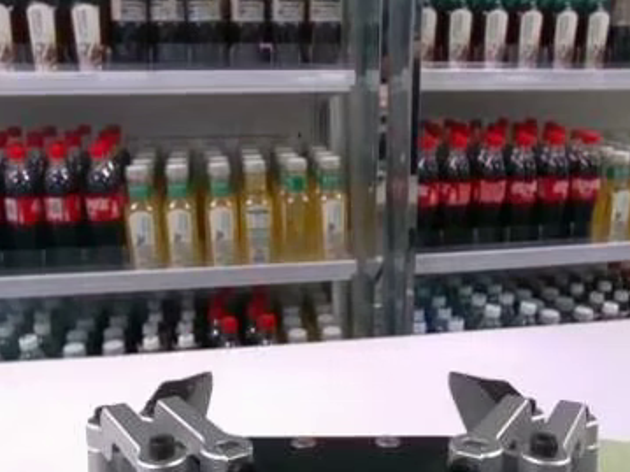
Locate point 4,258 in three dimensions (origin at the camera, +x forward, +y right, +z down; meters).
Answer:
(1.037, -0.568, 0.042)

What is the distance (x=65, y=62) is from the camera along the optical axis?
1.028m

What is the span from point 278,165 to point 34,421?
77.3cm

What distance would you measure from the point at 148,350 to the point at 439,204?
640 millimetres

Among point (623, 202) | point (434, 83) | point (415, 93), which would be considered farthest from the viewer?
point (623, 202)

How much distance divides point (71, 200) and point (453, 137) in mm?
749

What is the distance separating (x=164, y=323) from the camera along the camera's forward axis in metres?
1.215

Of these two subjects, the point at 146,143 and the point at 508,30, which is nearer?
the point at 508,30

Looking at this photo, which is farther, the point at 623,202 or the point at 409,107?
the point at 623,202

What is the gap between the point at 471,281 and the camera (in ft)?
4.611

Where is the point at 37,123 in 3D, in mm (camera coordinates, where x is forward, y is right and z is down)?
(1295, -630, -254)

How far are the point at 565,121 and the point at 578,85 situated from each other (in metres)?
0.404

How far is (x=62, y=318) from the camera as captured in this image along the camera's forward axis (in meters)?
1.204

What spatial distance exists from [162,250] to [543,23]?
34.82 inches

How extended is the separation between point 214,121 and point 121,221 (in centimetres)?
40.6

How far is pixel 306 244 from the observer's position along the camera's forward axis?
114.0 centimetres

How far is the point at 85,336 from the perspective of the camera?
1143 millimetres

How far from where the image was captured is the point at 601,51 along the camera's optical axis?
120.2cm

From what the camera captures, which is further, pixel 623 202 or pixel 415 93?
pixel 623 202

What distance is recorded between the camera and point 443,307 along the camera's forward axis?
51.81 inches

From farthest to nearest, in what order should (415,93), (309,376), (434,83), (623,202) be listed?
(623,202) > (434,83) > (415,93) > (309,376)

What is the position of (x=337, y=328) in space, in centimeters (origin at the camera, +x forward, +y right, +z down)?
(118.1, 4.6, 19.0)

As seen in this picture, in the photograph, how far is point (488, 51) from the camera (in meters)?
1.161
